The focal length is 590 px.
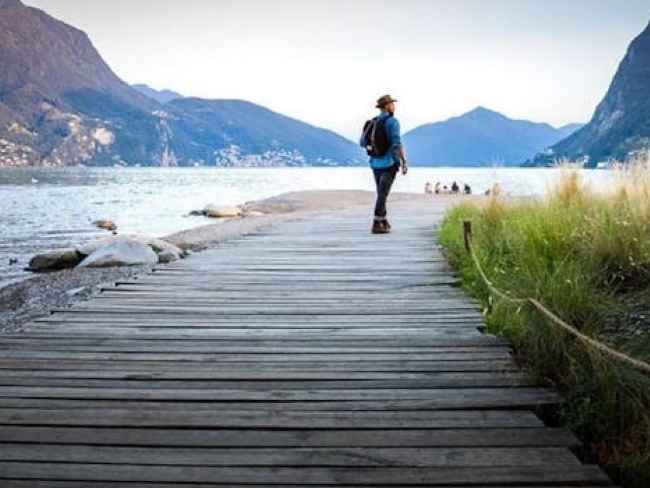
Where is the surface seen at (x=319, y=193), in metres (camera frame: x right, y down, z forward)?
(-0.29, -2.65, 30.47)

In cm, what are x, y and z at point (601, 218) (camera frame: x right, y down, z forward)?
(226, -21, 479)

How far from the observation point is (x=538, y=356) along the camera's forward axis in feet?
10.2

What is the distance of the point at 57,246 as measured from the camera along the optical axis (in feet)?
54.0

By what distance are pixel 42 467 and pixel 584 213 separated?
4.84 m

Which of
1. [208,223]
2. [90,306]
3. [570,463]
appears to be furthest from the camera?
[208,223]

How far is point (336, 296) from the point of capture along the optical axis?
16.7ft

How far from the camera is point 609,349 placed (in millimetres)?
2381

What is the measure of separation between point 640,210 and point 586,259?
883mm

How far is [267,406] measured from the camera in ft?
8.60

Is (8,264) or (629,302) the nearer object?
(629,302)

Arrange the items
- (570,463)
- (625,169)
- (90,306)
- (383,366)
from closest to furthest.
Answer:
(570,463)
(383,366)
(90,306)
(625,169)

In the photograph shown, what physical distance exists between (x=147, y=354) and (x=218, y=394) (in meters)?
0.83

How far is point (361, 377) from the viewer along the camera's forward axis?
2990 mm

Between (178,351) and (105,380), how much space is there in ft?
1.92

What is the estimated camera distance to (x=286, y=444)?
2.27 meters

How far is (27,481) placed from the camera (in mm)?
1991

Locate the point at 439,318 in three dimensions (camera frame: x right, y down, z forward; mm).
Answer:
(823, 538, 4213)

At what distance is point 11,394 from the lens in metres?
2.76

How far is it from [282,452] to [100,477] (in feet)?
2.09

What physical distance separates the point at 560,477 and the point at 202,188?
61.8 meters

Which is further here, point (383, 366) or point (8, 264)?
point (8, 264)
